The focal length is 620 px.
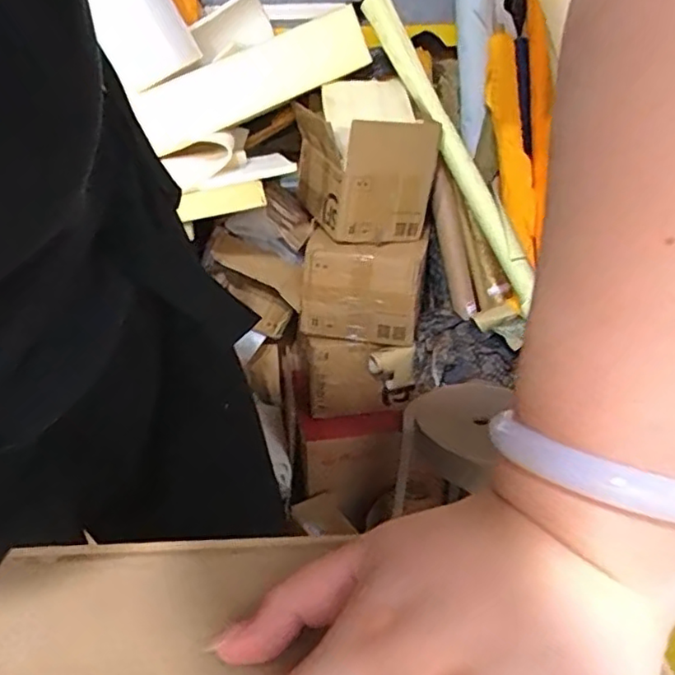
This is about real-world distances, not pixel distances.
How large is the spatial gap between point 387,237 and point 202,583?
1.185 meters

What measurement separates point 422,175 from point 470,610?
4.001ft

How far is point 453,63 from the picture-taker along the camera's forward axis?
5.265 ft

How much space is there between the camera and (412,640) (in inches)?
7.01

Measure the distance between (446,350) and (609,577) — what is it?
1.201 meters

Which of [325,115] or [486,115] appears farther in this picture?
[486,115]

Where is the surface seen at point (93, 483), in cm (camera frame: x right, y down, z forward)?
(-18.4, 11.0, 46.6)

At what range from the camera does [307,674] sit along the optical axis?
0.176 m

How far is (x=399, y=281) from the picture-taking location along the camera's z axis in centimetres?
128.8

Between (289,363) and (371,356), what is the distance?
353 millimetres

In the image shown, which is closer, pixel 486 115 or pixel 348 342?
pixel 348 342

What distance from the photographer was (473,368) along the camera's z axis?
1.371m

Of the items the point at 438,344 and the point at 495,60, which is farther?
the point at 495,60

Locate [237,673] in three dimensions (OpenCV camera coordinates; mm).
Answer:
(-34, 115, 213)

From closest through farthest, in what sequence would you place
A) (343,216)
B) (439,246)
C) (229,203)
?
(229,203) → (343,216) → (439,246)

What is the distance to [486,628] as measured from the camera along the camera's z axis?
180mm

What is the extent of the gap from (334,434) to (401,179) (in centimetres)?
61.0

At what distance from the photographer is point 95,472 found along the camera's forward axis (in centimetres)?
46.4

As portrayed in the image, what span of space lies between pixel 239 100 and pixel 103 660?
1583 millimetres

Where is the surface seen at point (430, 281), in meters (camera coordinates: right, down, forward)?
(0.230, -0.140, 1.555)

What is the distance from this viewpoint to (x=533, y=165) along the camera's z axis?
155.8 centimetres

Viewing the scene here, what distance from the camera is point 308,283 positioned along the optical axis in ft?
4.388

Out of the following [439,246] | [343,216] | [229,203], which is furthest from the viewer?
[439,246]
